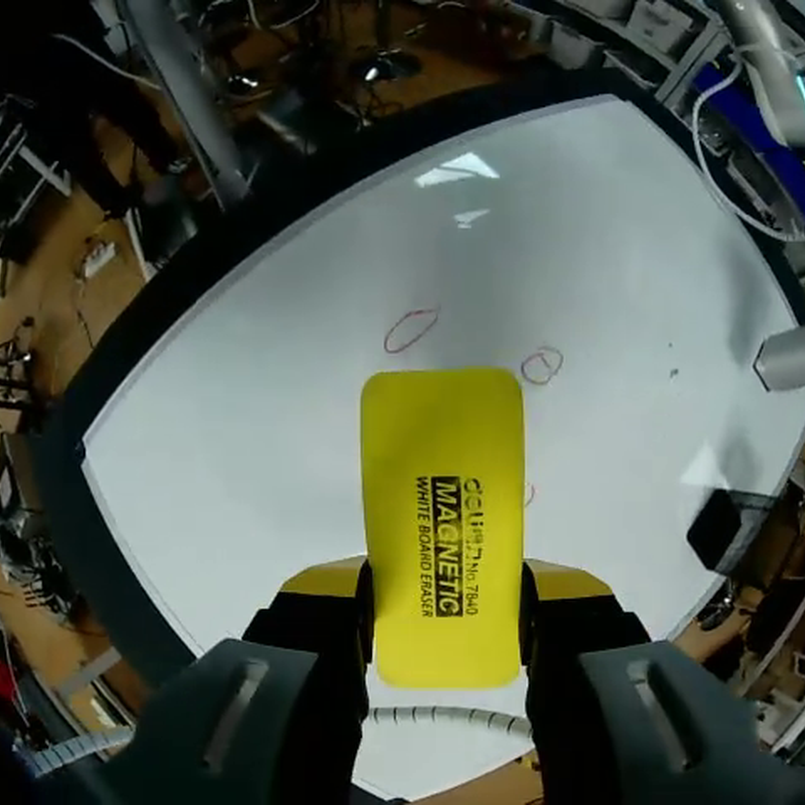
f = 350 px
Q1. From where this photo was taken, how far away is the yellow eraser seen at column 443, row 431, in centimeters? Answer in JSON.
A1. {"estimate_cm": 9.4}

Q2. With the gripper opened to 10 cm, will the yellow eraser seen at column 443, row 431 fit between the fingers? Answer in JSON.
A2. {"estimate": true}

